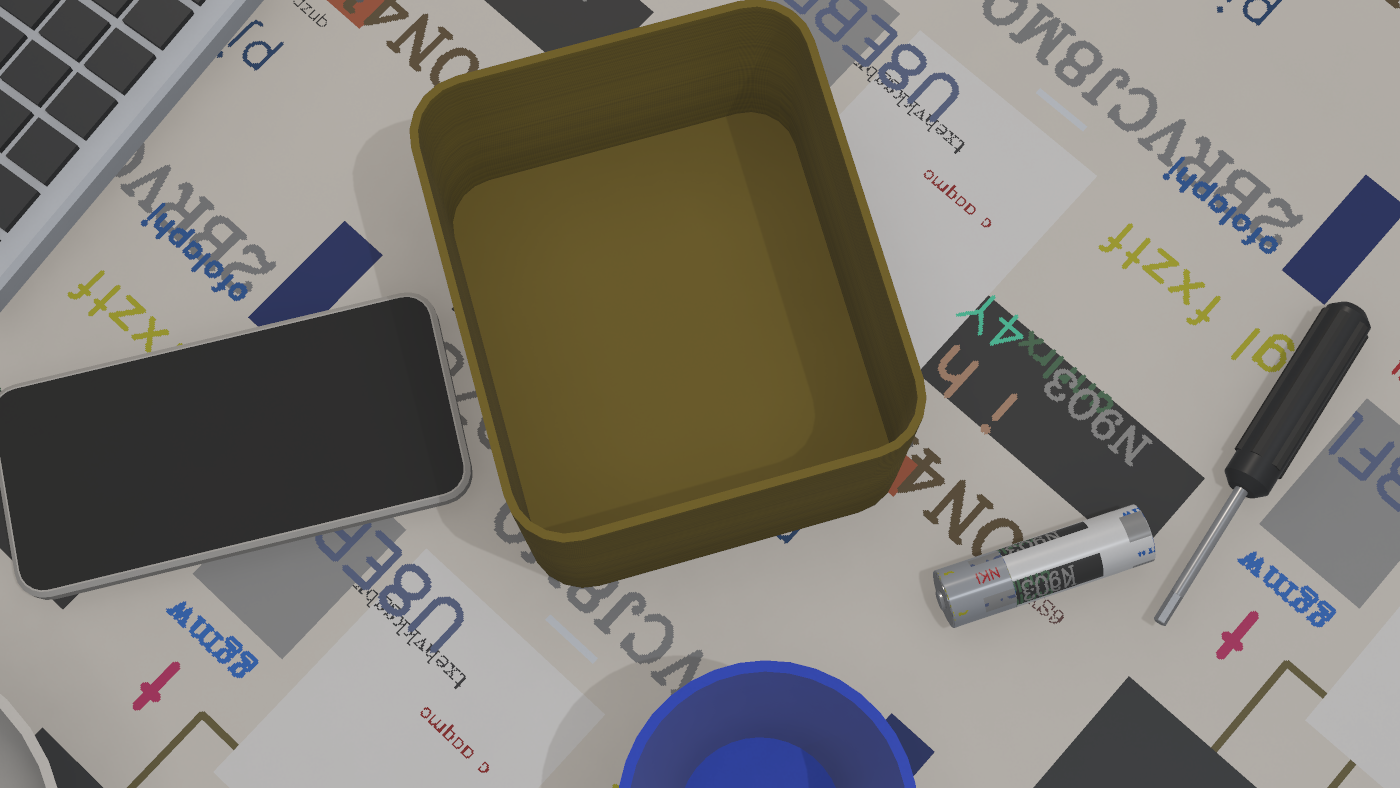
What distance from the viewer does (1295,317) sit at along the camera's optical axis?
638mm

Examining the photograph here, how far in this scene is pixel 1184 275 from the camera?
2.104 feet

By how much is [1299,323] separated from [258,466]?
0.329m

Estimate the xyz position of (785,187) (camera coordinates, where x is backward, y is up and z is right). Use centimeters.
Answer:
(-64.6, 6.6, 2.7)

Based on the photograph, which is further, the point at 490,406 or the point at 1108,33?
the point at 1108,33

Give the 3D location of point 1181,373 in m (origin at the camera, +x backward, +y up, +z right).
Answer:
(-0.633, 0.006, 0.152)

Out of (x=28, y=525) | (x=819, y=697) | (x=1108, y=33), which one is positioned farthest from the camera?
(x=1108, y=33)

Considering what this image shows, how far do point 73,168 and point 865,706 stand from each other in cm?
30.5

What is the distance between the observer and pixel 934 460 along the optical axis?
627 millimetres

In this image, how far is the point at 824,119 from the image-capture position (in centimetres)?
57.8

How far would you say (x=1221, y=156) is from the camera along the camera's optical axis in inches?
25.62

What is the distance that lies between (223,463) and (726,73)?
196mm

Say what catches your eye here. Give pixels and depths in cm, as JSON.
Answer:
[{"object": "battery", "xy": [1044, 565], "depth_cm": 60.1}, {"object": "bin", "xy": [668, 291], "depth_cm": 63.7}]

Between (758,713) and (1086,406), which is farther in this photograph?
(1086,406)

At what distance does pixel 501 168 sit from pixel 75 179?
5.29 inches

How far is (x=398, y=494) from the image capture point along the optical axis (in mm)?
617

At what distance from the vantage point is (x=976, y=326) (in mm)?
637

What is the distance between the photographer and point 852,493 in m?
0.586
